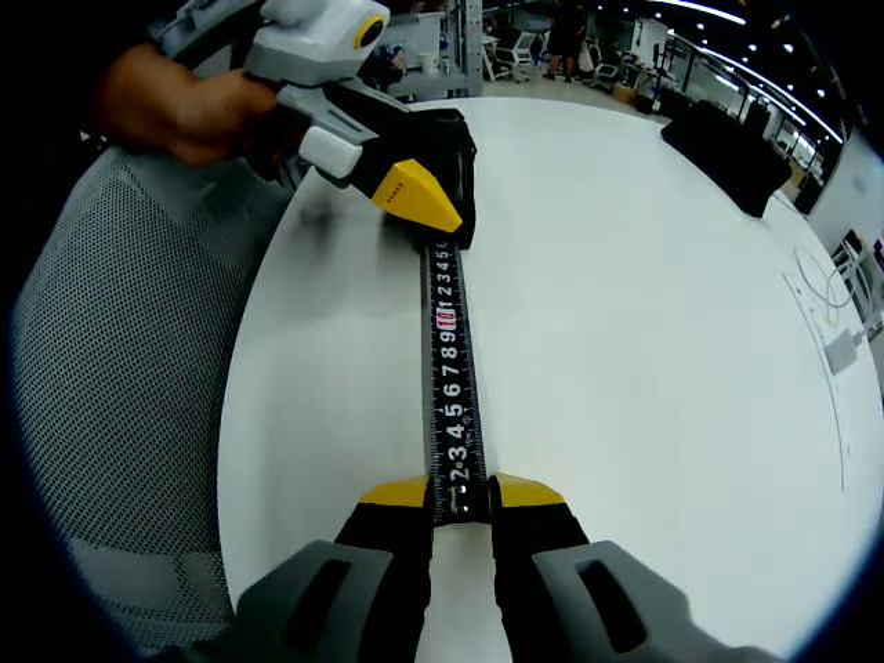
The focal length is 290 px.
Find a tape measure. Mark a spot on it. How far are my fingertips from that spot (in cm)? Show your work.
Where the fingertips would meet: pixel (462, 472), depth ≈ 12.5 cm
Tape measure: pixel (459, 477), depth ≈ 11.1 cm
Ahead = object depth - fingertip depth = 11.1 - 12.5 = -1.4 cm
Right of the fingertips ≈ -0.2 cm
Down from the fingertips ≈ -0.5 cm
Total distance = √(ahead² + right² + down²) = √((-1.4)² + (-0.2)² + (-0.5)²) = 1.5 cm
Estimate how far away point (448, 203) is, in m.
0.150
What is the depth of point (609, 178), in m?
0.244
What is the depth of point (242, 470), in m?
0.127
